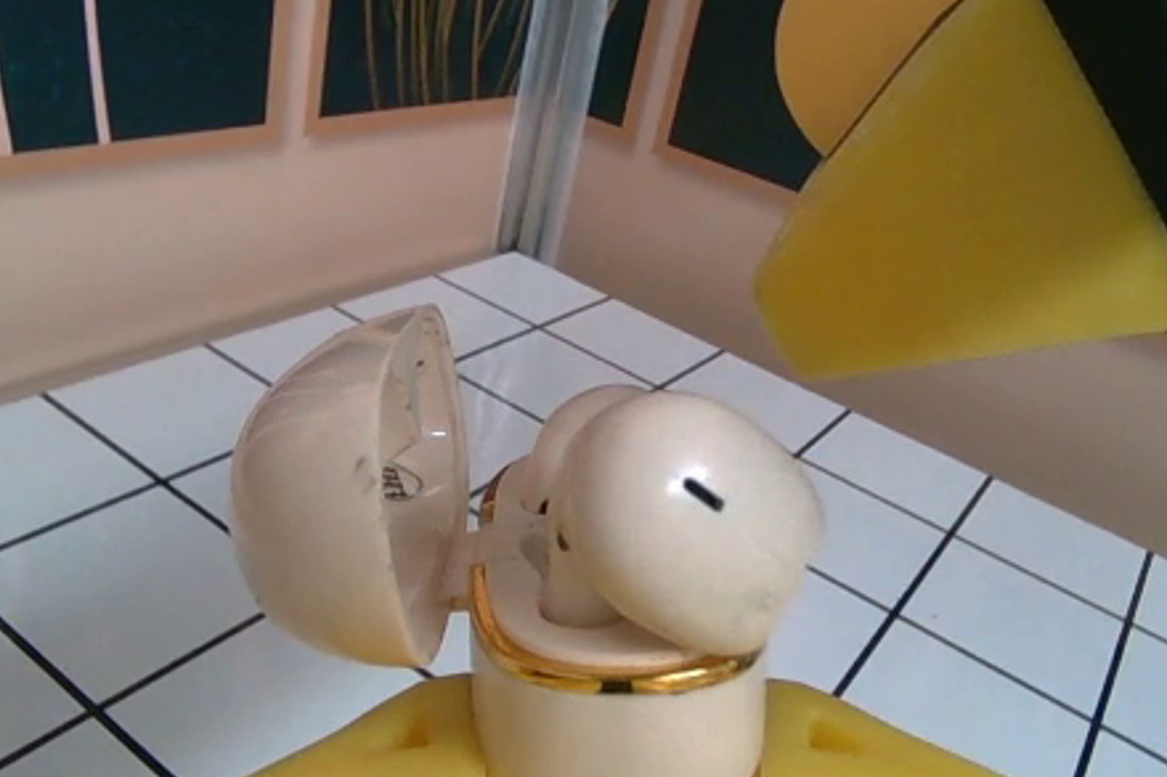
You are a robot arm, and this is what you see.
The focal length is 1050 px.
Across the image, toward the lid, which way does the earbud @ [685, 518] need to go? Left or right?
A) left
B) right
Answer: A
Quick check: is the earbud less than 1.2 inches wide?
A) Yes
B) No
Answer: A
